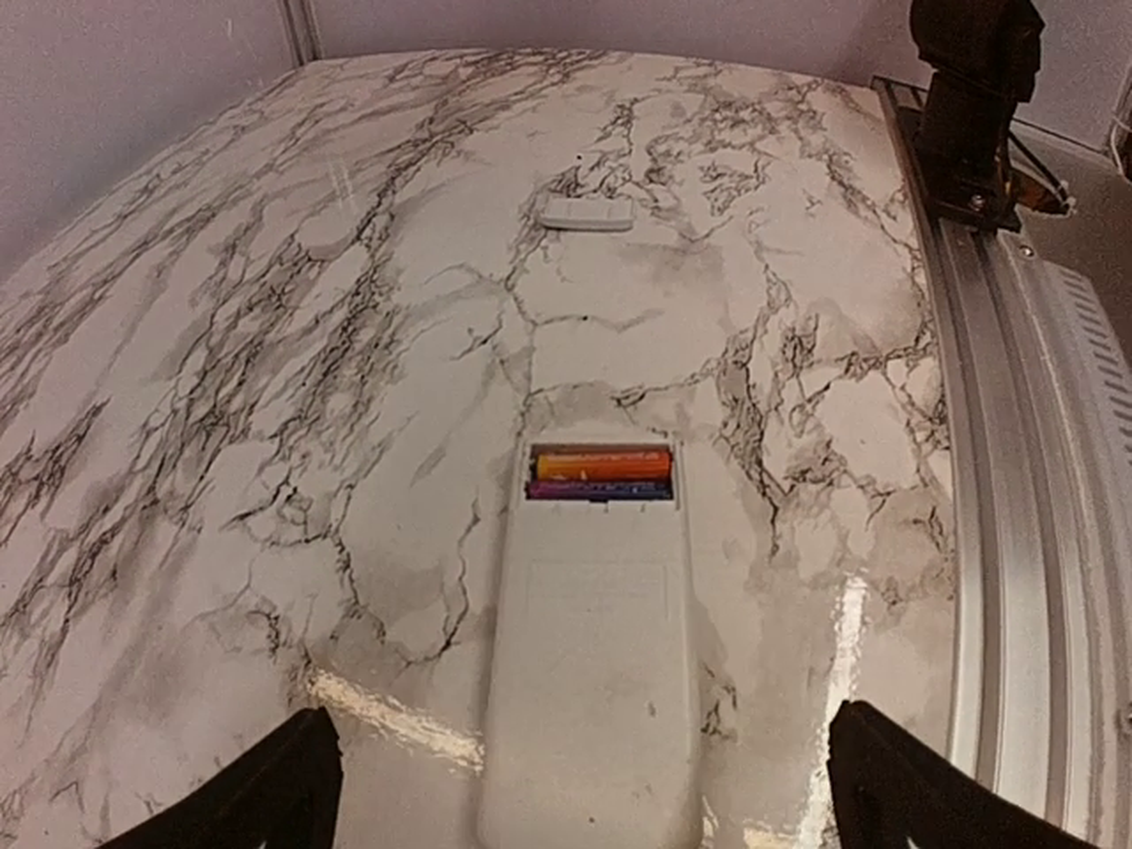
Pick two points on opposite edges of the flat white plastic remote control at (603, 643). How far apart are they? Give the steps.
Physical size ≈ 5.3 cm
Edges: (494, 643), (694, 643)
Size in the image = 694 - 494 = 200 px
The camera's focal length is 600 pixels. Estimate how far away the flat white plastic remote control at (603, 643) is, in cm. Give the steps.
Distance from the camera = focal length · physical size / size in the image = 600 · 5.3 / 200 = 15.9 cm
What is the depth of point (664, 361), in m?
0.237
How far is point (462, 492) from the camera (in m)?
0.202
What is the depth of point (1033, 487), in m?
0.188
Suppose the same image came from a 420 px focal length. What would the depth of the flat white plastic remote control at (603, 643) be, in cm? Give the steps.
Distance from the camera = focal length · physical size / size in the image = 420 · 5.3 / 200 = 11.1 cm
